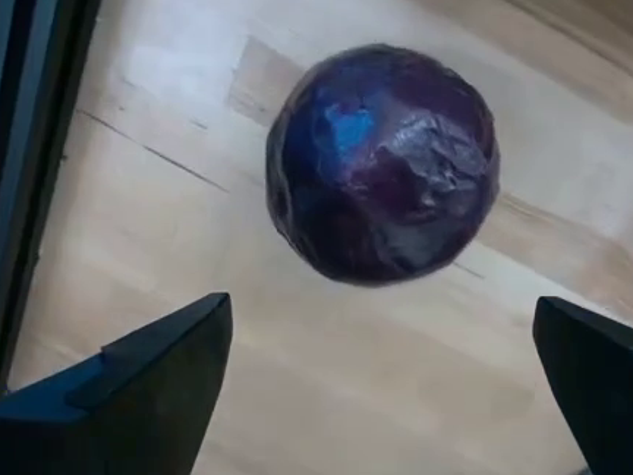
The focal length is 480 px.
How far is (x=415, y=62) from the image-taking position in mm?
118

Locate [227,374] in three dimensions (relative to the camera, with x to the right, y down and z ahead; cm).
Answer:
(-3.8, 5.9, 20.9)

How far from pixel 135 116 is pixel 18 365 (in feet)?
0.458

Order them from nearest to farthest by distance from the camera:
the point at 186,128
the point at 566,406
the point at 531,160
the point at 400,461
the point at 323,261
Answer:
the point at 566,406
the point at 323,261
the point at 531,160
the point at 186,128
the point at 400,461

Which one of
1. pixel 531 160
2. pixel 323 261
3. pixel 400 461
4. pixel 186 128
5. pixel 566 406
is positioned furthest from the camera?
pixel 400 461

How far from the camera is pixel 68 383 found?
67mm

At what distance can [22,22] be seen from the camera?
153mm

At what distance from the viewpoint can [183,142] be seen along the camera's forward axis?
6.91 inches

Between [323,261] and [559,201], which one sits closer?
[323,261]

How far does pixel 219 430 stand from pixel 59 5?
0.179 meters

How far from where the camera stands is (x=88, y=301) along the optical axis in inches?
8.26

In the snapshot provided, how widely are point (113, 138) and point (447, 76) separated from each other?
0.125 metres

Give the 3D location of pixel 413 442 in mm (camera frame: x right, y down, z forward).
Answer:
(43, 89, 204)

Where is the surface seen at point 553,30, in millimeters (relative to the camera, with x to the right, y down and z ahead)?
(72, -63, 139)

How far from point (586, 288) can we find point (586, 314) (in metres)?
0.086

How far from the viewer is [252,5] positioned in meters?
0.154

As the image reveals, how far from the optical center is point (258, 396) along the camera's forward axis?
0.211m

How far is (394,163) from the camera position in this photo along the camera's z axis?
0.113m

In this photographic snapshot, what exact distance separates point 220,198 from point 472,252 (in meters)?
0.095

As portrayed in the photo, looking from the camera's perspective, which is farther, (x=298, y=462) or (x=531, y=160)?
(x=298, y=462)

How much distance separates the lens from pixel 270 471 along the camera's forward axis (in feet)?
0.740

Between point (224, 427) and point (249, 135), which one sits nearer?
point (249, 135)

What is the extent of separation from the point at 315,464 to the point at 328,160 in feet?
0.526
